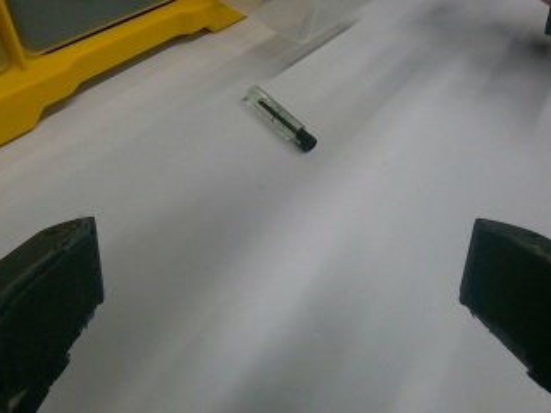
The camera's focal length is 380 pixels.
### What's the z-distance of the surface at (544, 365) from the camera, in metres? Leave out the unit.
0.074

### What's the z-distance of the surface at (238, 396) from the camera, in metres? Leave out the unit.
0.128

### What's the z-distance of the surface at (446, 279) from the camera, in metres? Leave out the unit.
0.175

